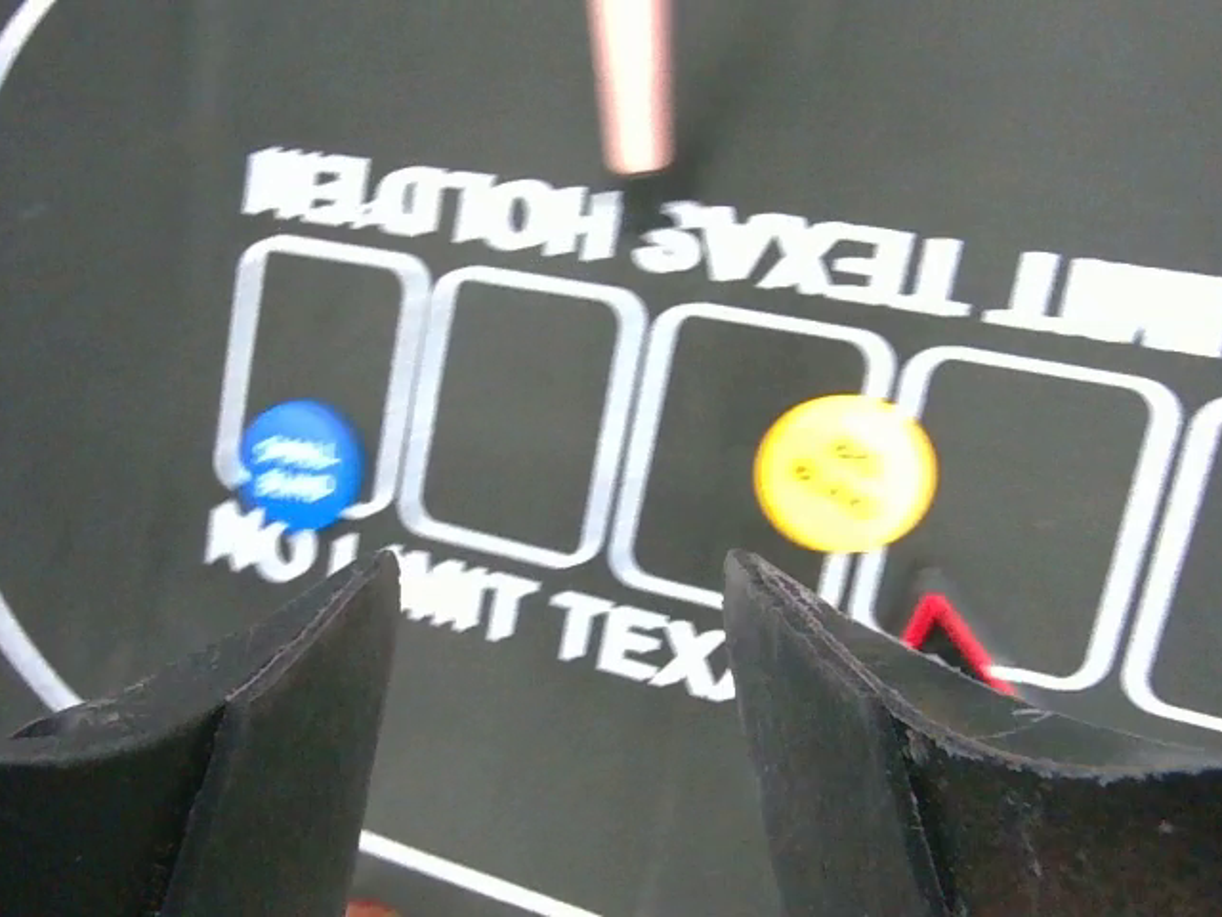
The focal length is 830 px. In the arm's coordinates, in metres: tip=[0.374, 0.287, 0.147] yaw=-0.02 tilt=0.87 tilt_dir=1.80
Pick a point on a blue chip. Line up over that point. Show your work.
Blue chip: pixel (296, 447)
Spot straight below the gripper: (670, 558)
Offset right in the image ≈ -0.137 m
Offset up in the image ≈ 0.038 m
Image right, in the arm's axes = (cos(yaw), sin(yaw)) = (cos(-0.02), sin(-0.02)) = (1.000, -0.020)
Image up, in the arm's axes = (-sin(yaw), cos(yaw)) = (0.020, 1.000)
Move = offset right × image right + offset up × image up = -0.137 × (1.000, -0.020) + 0.038 × (0.020, 1.000) = (-0.136, 0.041) m
New position = tip + move = (0.374, 0.287) + (-0.136, 0.041) = (0.238, 0.328) m
Distance to move = √((-0.136)² + 0.041²) = 0.142 m
Lined up to begin with (within 0.02 m)? 0.142 ≥ 0.02, so no
